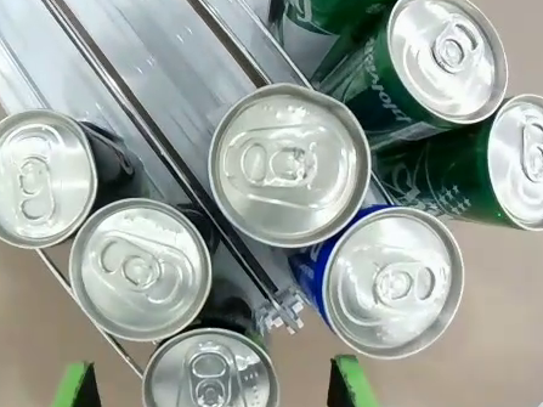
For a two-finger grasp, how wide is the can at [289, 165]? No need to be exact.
51 mm.
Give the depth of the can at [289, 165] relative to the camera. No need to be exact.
135 mm.
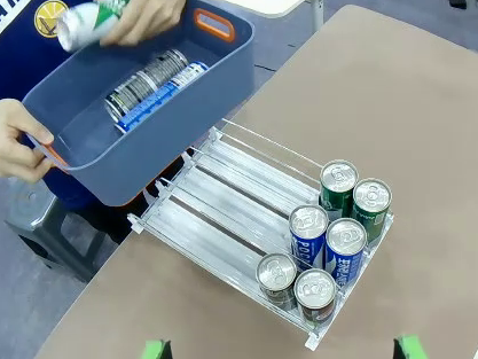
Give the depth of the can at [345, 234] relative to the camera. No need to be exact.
515 mm.
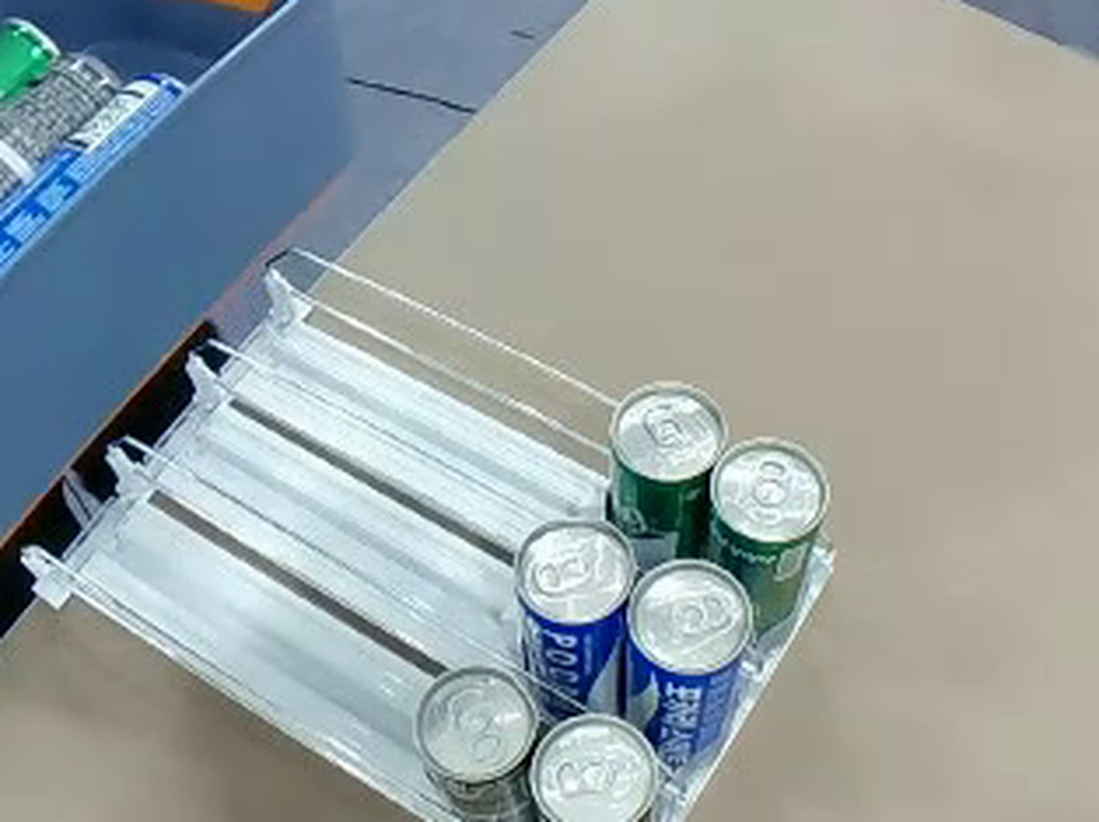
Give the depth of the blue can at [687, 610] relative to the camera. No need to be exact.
516 mm.
